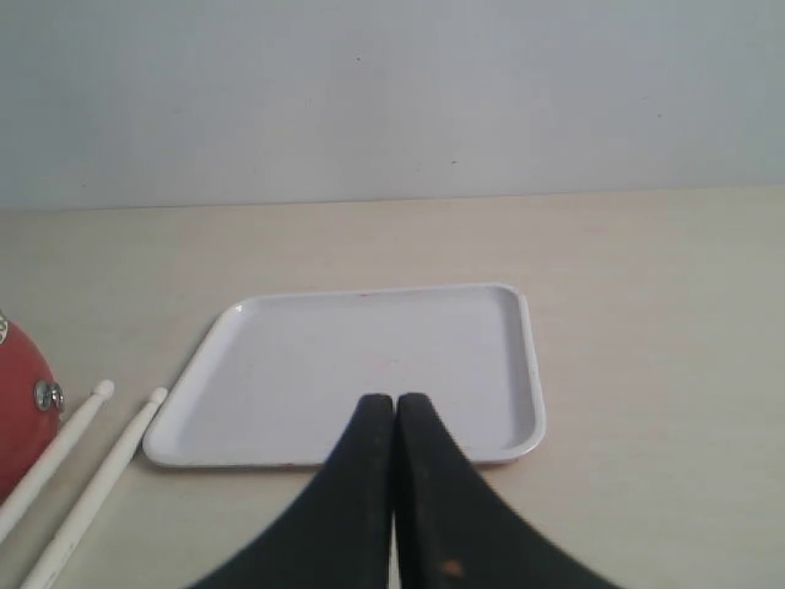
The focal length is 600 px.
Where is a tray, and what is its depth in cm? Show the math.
Pixel: (265, 395)
Edge pixels: (179, 378), (536, 372)
Size in the image = √((536 − 179)² + (378 − 372)²) = 357 px
Physical size ≈ 26.2 cm
Depth = focal length × physical size ÷ size in the image = 600 × 26.2 ÷ 357 = 44.0 cm
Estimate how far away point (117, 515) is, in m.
0.364
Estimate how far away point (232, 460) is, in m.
0.379
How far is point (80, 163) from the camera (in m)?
0.799
